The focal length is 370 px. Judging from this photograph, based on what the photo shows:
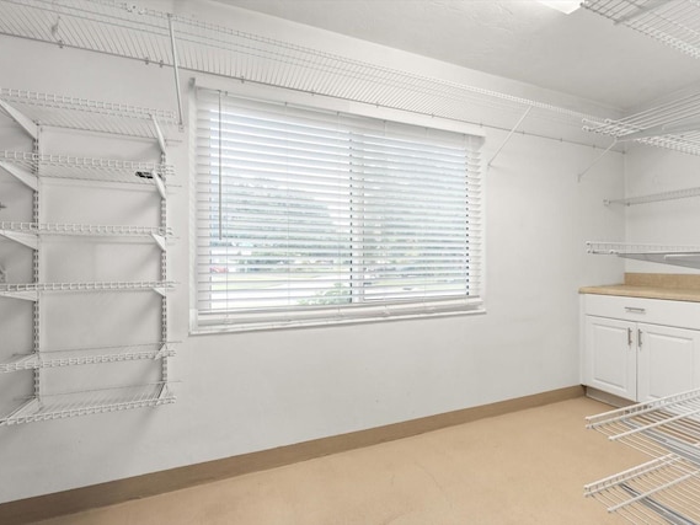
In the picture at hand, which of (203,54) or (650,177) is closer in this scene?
(203,54)

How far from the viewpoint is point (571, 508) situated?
1.59 meters

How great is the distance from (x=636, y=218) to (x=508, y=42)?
1.96m

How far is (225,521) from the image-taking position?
1.60 metres

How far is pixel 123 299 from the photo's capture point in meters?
1.75

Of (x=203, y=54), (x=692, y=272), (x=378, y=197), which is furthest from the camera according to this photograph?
(x=692, y=272)

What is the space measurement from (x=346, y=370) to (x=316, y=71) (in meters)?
1.67

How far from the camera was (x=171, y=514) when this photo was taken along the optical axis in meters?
1.65

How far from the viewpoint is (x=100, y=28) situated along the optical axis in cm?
166

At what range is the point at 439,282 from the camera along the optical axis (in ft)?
7.88

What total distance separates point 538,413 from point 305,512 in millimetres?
1756

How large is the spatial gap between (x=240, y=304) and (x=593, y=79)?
9.01 ft

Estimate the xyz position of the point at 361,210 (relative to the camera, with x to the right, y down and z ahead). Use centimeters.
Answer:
(7, -31, 219)

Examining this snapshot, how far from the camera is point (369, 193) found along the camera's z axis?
7.27 feet

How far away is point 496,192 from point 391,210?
2.69ft

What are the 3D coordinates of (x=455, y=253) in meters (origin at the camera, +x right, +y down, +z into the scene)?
(0.71, -0.06, 2.45)

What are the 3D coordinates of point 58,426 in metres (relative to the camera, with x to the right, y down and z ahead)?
(-1.26, 0.71, 1.66)

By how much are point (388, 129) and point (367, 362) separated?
141cm

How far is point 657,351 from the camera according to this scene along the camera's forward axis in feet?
7.59

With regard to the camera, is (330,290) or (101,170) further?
(330,290)

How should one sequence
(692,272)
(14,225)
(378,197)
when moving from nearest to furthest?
(14,225) < (378,197) < (692,272)

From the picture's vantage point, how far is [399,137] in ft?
7.51

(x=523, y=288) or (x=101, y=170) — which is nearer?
(x=101, y=170)
